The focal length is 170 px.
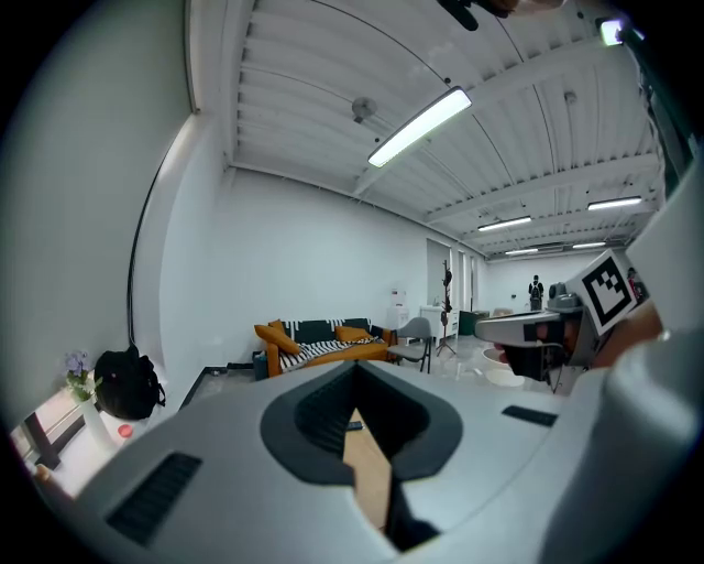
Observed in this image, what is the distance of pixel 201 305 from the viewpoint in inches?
61.04

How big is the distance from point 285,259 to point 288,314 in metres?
0.749

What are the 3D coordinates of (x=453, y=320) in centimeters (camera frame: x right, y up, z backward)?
(227.9, -89.1, -339.0)

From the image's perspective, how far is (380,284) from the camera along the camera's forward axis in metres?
2.942

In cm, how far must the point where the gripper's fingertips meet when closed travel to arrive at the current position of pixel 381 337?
243.7

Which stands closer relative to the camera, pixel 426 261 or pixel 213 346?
pixel 213 346

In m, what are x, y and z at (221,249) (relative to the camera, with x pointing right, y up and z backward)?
(-1.632, 0.388, -1.736)

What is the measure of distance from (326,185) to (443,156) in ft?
5.670

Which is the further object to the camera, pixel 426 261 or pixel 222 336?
pixel 426 261

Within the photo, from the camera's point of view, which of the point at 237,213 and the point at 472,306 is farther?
the point at 472,306

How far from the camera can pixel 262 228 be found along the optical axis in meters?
2.008

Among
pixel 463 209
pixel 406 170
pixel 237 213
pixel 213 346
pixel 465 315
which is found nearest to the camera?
pixel 213 346

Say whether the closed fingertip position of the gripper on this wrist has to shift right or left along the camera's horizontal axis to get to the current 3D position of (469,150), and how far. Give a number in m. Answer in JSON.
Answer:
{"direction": "right", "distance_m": 1.454}

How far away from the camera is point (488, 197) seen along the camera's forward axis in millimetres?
2261

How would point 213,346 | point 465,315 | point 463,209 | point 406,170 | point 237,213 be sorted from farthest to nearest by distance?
point 465,315 → point 463,209 → point 406,170 → point 237,213 → point 213,346

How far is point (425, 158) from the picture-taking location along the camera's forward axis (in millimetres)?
1830

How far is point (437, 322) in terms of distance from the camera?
319.8cm

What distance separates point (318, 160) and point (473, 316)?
15.160 feet

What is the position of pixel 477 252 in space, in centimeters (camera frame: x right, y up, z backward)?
(427.2, 95.8, -488.7)

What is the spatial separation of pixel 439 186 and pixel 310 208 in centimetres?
217.4

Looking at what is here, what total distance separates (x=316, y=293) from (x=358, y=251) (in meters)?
0.984

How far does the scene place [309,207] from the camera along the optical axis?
2.356 m

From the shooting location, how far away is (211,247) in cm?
166.4

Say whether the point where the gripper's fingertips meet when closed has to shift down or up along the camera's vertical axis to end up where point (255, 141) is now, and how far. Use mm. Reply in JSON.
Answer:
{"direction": "up", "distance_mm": 1815}

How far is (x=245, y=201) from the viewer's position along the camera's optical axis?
6.189 feet

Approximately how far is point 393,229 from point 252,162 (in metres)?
2.648

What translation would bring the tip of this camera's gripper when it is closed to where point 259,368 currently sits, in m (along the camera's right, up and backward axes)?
(-1.074, -0.942, -1.503)
